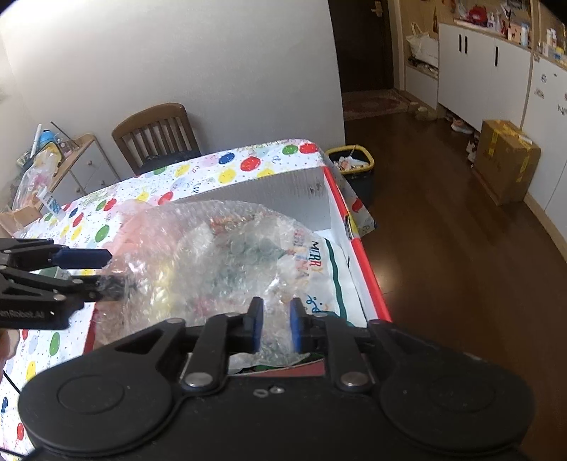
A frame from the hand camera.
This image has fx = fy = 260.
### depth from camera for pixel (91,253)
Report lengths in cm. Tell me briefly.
About 18.6 cm from the camera.

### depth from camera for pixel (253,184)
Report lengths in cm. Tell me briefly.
About 30.8 cm from the camera.

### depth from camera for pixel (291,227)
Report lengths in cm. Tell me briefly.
About 23.5 cm from the camera.

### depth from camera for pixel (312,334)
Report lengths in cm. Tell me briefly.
About 9.3 cm from the camera.

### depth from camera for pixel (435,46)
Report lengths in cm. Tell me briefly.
About 158.5 cm from the camera.

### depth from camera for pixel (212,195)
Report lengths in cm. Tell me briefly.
About 31.1 cm from the camera.

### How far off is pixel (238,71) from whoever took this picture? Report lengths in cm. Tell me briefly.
Roughly 99.7 cm.

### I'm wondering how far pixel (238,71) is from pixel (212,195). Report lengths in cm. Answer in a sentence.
They're about 99.0 cm apart.

